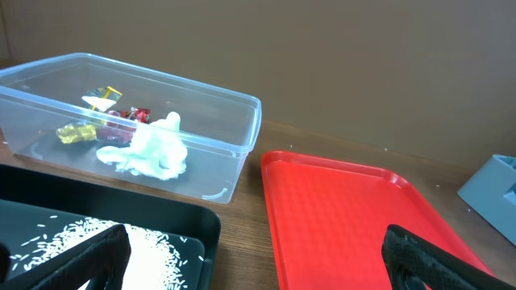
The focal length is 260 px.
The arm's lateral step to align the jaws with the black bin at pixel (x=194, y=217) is 67 mm left.
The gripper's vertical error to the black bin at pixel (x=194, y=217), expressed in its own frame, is 119 mm down.
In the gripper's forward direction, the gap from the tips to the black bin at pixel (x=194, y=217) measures 145 mm.
